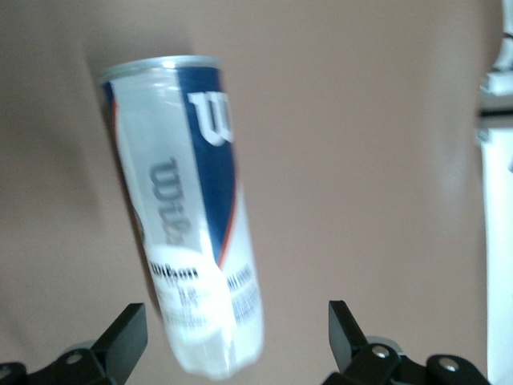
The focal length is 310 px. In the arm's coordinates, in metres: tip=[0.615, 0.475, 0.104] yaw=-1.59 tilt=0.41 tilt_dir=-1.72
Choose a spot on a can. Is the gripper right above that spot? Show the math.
Can: pixel (168, 100)
Where the gripper would land: (209, 268)
Error right in the image ~ -0.021 m
Error up in the image ~ 0.111 m
Image right, in the arm's axes = (cos(yaw), sin(yaw)) = (cos(-1.59), sin(-1.59)) = (-0.019, -1.000)
Image up, in the arm's axes = (-sin(yaw), cos(yaw)) = (1.000, -0.019)
Move = error right * image right + error up * image up = -0.021 * (-0.019, -1.000) + 0.111 * (1.000, -0.019) = (0.111, 0.019) m
New position = tip + move = (0.615, 0.475) + (0.111, 0.019) = (0.726, 0.494) m
Length of the move = sqrt(0.111**2 + 0.019**2) = 0.113 m
Lined up (within 0.02 m)? 0.113 >= 0.02, so no
